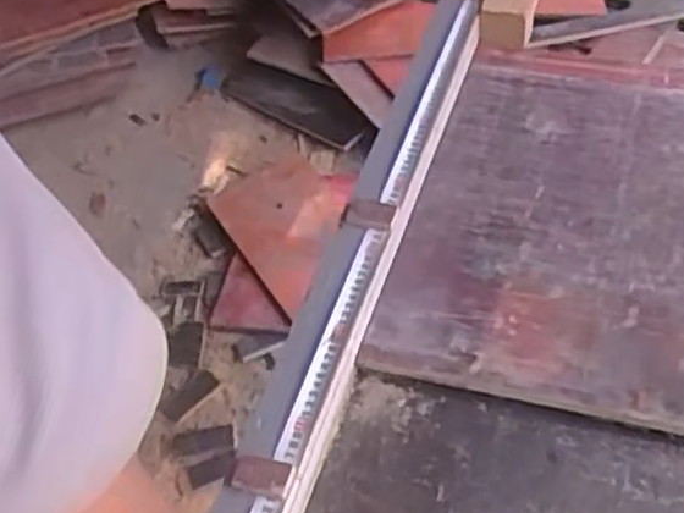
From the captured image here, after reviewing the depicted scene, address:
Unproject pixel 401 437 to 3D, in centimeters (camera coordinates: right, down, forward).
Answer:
(5.4, 16.6, 77.5)

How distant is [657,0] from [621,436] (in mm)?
1838

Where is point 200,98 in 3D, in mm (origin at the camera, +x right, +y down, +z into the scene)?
(-359, -403, 2191)

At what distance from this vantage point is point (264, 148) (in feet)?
6.84

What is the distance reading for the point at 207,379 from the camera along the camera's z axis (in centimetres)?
169.6

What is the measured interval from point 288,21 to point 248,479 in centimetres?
162.7

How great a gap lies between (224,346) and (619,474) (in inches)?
44.44

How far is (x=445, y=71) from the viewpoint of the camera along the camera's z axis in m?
1.05

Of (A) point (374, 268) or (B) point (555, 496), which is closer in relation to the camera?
(B) point (555, 496)

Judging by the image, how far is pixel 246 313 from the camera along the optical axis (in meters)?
1.78

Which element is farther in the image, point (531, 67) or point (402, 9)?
point (402, 9)

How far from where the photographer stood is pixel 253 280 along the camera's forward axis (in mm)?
1826

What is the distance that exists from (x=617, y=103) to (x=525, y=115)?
0.11 m

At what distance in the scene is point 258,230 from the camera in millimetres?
1901

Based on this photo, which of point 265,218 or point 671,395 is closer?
point 671,395

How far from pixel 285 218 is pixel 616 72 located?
38.32 inches

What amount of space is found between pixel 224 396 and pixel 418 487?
96.8 centimetres

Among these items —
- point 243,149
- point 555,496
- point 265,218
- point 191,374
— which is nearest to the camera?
point 555,496

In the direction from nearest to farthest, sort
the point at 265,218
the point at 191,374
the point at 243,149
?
the point at 191,374 < the point at 265,218 < the point at 243,149

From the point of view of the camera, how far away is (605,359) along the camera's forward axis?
0.78 m

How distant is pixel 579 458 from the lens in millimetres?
738

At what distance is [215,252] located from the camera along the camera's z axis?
74.51 inches

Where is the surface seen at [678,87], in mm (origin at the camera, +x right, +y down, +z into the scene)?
(408, -205, 1020)
